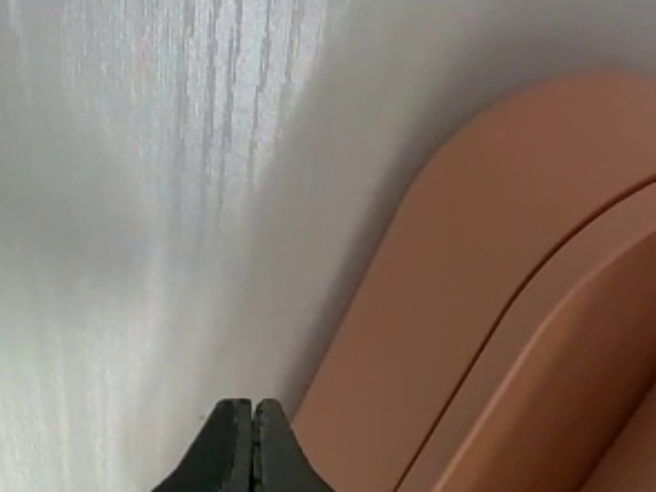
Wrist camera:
How far is the spot at pixel (365, 455) from where the picture was taken?
Answer: about 0.173 m
How far off is the spot at pixel (481, 272) from the spot at pixel (365, 455)?
Answer: about 0.045 m
the depth at the spot at pixel (176, 141)?
Answer: about 0.152 m
Ranking the spot at pixel (276, 366) and the spot at pixel (517, 243) by distance from the camera, which comes out farther?
Answer: the spot at pixel (276, 366)
From the camera's point of view, is the spot at pixel (481, 272) more than 0.21 m away? True or false?
Answer: false
What's the depth to the spot at pixel (70, 152)?
Answer: about 0.145 m
Could you estimate how far the spot at pixel (232, 203) is from the camera?
Answer: about 0.164 m
